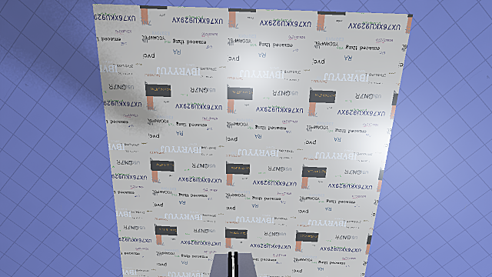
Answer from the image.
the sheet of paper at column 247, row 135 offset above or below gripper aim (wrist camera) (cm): 4 up
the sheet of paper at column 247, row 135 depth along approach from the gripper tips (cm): 10
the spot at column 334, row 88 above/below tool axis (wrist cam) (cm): 7 up
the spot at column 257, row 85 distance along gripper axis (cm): 9
